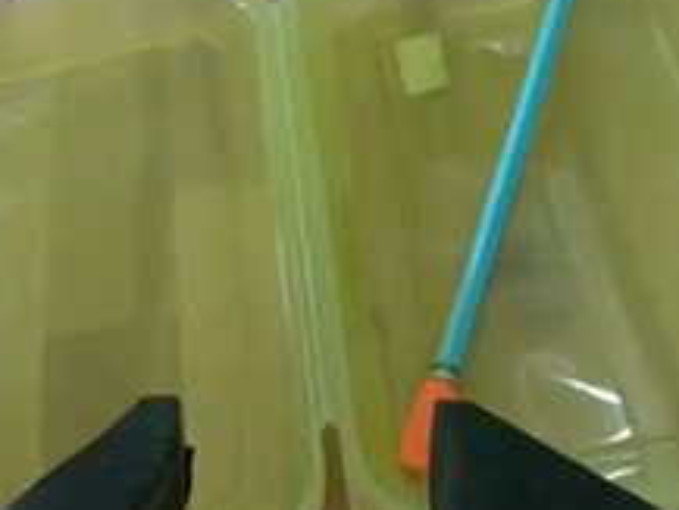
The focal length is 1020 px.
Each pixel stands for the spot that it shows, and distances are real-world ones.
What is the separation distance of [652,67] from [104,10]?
19.7 centimetres

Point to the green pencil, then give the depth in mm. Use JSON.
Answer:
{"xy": [508, 173], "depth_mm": 322}

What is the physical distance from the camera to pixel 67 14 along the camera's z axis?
377 mm

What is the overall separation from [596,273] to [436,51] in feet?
0.331

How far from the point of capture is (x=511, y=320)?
0.997 ft

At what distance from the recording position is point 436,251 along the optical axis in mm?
319

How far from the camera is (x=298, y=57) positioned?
1.126ft

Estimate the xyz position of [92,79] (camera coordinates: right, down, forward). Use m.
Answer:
(-0.092, -0.065, 0.370)

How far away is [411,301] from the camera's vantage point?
0.310 meters

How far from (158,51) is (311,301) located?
13.4 cm

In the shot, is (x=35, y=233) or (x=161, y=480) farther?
(x=35, y=233)

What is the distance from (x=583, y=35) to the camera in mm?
360

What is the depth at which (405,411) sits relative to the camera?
29.0 cm

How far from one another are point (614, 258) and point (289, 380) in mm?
104

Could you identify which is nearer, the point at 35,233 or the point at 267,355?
the point at 267,355

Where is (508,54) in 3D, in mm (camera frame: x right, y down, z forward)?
(57, -69, 358)

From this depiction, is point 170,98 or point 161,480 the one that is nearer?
point 161,480

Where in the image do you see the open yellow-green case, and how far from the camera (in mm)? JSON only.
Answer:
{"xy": [414, 239], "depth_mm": 322}

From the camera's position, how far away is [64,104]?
36.4cm
